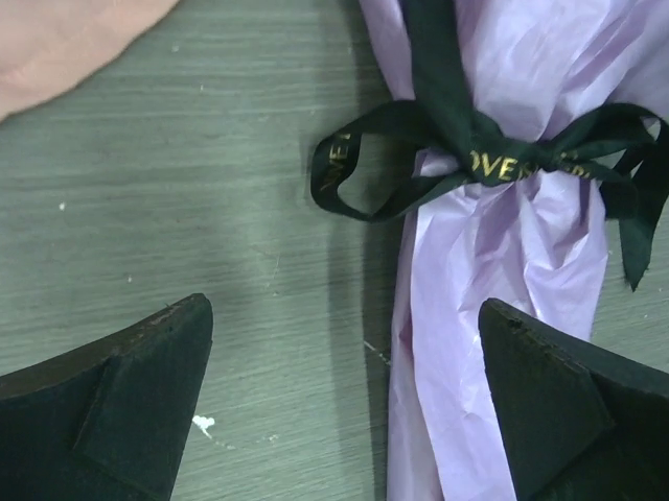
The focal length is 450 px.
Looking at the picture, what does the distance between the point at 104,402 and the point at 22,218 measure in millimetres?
166

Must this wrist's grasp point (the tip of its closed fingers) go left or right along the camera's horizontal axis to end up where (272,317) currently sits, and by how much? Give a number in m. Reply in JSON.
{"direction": "left", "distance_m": 0.036}

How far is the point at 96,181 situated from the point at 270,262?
0.092 metres

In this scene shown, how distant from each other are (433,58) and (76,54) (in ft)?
0.534

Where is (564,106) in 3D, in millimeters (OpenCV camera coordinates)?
(111, -69, 212)

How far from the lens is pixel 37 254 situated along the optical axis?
213 millimetres

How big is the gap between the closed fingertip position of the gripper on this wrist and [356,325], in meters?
0.111

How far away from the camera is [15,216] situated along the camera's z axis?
0.689 feet

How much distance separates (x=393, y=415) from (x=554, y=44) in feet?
0.629

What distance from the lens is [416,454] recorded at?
224 millimetres

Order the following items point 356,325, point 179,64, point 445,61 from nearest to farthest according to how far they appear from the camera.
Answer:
point 445,61, point 179,64, point 356,325

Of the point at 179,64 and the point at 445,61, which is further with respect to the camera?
the point at 179,64

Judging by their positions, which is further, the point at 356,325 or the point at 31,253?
the point at 356,325

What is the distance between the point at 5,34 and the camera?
0.655 feet

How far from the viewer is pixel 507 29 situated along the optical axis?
0.621 feet

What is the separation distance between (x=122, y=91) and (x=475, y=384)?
0.235m

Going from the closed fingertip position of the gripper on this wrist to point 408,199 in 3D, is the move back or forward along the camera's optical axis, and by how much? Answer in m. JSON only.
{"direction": "forward", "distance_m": 0.061}

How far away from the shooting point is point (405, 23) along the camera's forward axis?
0.683 ft

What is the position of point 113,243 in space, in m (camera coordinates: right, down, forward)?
(-0.107, -0.003, 0.222)

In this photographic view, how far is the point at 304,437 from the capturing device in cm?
25.0

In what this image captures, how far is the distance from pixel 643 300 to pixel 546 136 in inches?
7.32

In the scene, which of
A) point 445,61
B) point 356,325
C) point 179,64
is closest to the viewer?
point 445,61

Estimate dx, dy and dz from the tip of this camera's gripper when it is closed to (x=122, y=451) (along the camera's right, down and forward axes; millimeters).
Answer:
(-46, 22, -57)

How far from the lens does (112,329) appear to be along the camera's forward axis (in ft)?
0.730

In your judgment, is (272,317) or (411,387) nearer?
(411,387)

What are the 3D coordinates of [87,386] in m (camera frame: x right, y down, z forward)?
(-0.043, 0.024, 0.080)

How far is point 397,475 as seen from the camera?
0.794ft
